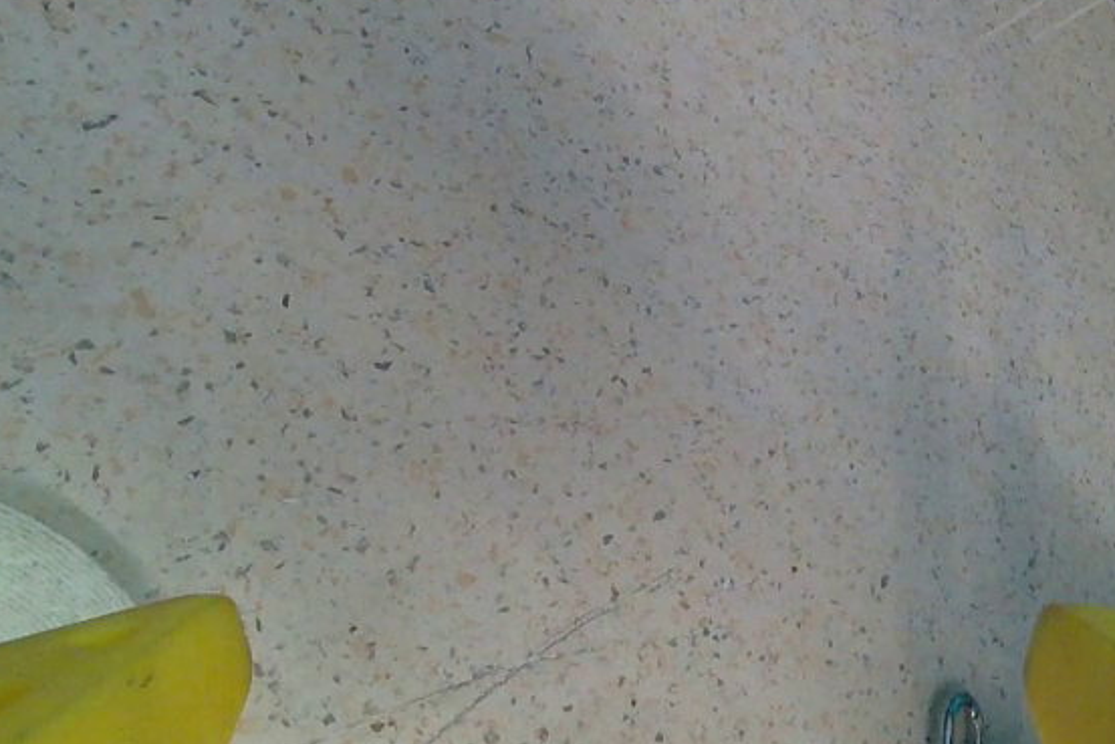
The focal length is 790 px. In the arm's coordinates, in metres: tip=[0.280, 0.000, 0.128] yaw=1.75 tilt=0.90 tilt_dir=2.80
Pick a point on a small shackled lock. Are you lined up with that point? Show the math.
Small shackled lock: pixel (960, 742)
Going straight down, the gripper lands at: (378, 605)
Offset right in the picture: about 0.208 m
Offset up in the picture: about -0.049 m
Picture right, in the arm's axes = (cos(yaw), sin(yaw)) = (cos(1.75), sin(1.75)) = (-0.178, 0.984)
Picture up, in the arm's axes = (-sin(yaw), cos(yaw)) = (-0.984, -0.178)
Move = offset right * picture right + offset up * picture up = 0.208 * (-0.178, 0.984) + (-0.049) * (-0.984, -0.178) = (0.011, 0.213) m
Goal = tip + move = (0.280, 0.000) + (0.011, 0.213) = (0.291, 0.213) m
Length of the move = sqrt(0.011^2 + 0.213^2) = 0.213 m
Lined up (within 0.02 m)? 0.213 >= 0.02, so no
